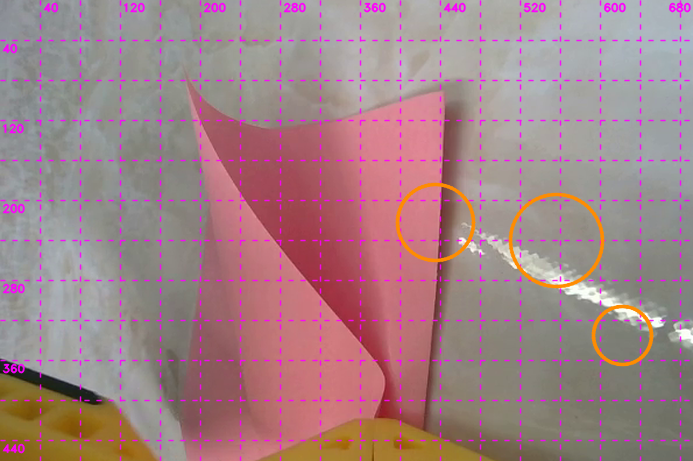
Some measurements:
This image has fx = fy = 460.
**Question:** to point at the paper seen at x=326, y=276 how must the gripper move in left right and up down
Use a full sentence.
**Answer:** The end effector points straight at the paper seen at x=326, y=276 after shifting 11 millimeters to the left and 24 millimeters up.

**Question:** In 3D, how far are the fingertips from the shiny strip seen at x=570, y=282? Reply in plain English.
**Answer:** Straight-line range from the fingertips to the shiny strip seen at x=570, y=282: 49 millimeters.

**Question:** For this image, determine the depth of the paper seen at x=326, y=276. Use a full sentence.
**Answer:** The camera sees the paper seen at x=326, y=276 at a depth of 107 millimeters.

